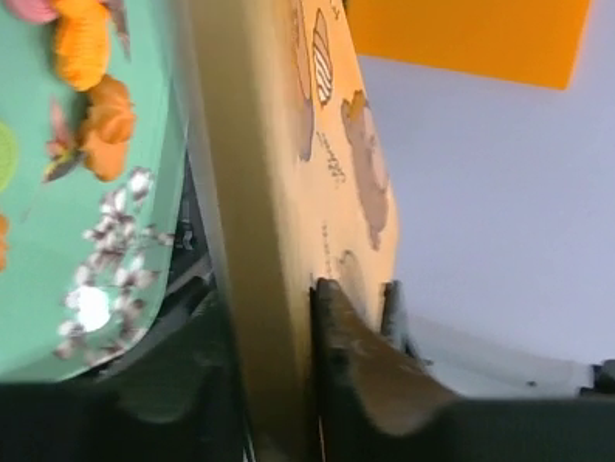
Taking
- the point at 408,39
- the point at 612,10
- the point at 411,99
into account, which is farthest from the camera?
the point at 411,99

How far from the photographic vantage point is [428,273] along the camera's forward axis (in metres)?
0.906

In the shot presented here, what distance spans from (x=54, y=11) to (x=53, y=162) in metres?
0.087

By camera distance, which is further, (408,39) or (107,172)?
(408,39)

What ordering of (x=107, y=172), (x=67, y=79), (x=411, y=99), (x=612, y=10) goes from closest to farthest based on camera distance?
1. (x=67, y=79)
2. (x=107, y=172)
3. (x=612, y=10)
4. (x=411, y=99)

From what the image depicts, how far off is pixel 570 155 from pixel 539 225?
105 mm

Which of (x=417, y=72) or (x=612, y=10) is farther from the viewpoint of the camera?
(x=417, y=72)

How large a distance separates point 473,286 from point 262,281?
0.831 meters

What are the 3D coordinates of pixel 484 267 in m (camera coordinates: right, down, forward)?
(0.250, 0.051, 0.867)

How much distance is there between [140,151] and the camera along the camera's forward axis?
16.68 inches

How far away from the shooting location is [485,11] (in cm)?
69.9

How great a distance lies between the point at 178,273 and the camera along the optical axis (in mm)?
544

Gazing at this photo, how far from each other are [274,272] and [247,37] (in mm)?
36

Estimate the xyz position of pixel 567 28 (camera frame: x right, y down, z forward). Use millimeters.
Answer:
(296, -230, 678)

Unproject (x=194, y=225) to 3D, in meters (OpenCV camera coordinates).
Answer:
(-0.100, -0.005, 0.531)

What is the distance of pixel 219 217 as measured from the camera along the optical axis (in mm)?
91

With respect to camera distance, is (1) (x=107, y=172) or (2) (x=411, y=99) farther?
(2) (x=411, y=99)

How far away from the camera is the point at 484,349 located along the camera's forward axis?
902 mm

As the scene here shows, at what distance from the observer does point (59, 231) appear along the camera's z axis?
14.65 inches

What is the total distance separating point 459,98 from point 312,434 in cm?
72.1

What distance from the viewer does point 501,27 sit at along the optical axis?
702mm

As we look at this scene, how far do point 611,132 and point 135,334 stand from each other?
591 millimetres

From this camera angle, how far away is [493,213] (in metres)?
0.824
